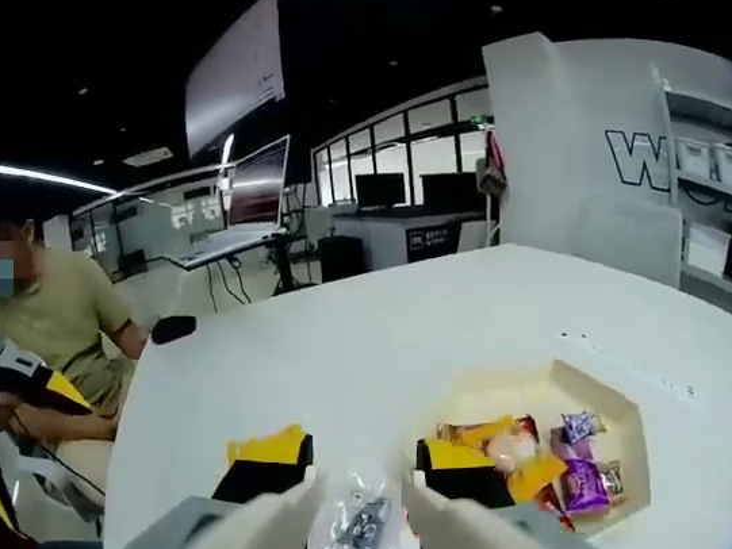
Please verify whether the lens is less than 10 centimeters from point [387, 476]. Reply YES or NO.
NO
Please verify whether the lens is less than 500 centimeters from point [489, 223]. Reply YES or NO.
YES
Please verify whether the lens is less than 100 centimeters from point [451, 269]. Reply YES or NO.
YES
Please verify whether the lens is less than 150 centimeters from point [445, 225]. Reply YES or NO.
NO
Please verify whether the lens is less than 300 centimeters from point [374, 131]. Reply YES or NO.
NO
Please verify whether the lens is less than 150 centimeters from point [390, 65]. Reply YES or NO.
NO
